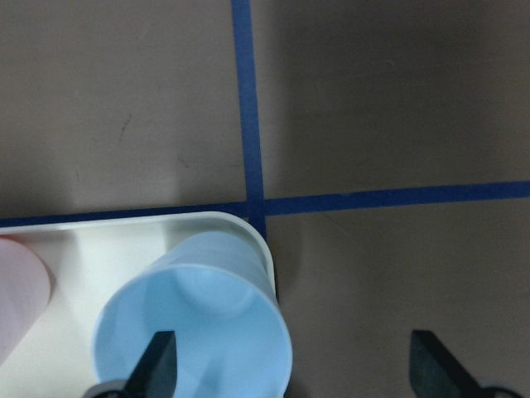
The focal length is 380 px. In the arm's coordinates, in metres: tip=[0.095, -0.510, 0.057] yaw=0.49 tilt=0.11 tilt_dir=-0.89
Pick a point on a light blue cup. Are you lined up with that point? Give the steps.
Light blue cup: at (198, 332)
Where the gripper would land: (286, 277)
Error right in the image ≈ -0.048 m
Error up in the image ≈ -0.020 m
Image right, in the arm's axes = (cos(yaw), sin(yaw)) = (cos(0.49), sin(0.49)) = (0.882, 0.471)
Image up, in the arm's axes = (-sin(yaw), cos(yaw)) = (-0.471, 0.882)
Move = error right * image right + error up * image up = -0.048 * (0.882, 0.471) + (-0.020) * (-0.471, 0.882) = (-0.033, -0.040) m
Target = tip + move = (0.095, -0.510) + (-0.033, -0.040) = (0.062, -0.550) m
Length of the move = sqrt((-0.033)^2 + (-0.040)^2) = 0.052 m
Lined up (within 0.02 m)? 0.052 >= 0.02, so no
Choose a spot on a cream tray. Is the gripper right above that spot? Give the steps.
Cream tray: at (123, 249)
Where the gripper would land: (286, 277)
Error right in the image ≈ -0.090 m
Error up in the image ≈ 0.020 m
Image right, in the arm's axes = (cos(yaw), sin(yaw)) = (cos(0.49), sin(0.49)) = (0.882, 0.471)
Image up, in the arm's axes = (-sin(yaw), cos(yaw)) = (-0.471, 0.882)
Move = error right * image right + error up * image up = -0.090 * (0.882, 0.471) + 0.020 * (-0.471, 0.882) = (-0.089, -0.025) m
Target = tip + move = (0.095, -0.510) + (-0.089, -0.025) = (0.006, -0.535) m
Length of the move = sqrt((-0.089)^2 + (-0.025)^2) = 0.092 m
Lined up (within 0.02 m)? 0.092 >= 0.02, so no
